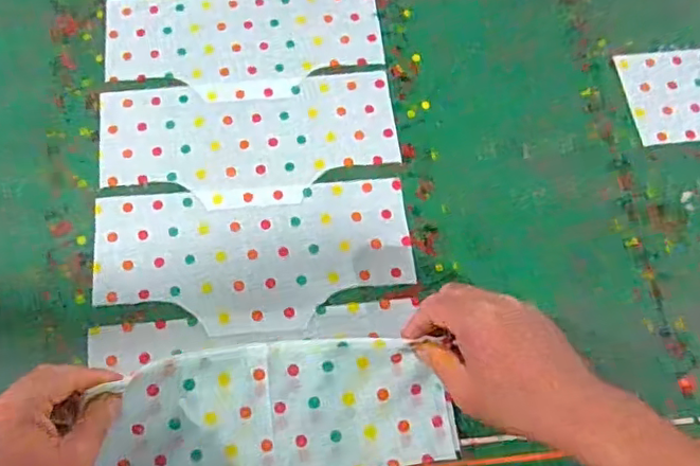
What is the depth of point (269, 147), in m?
0.595
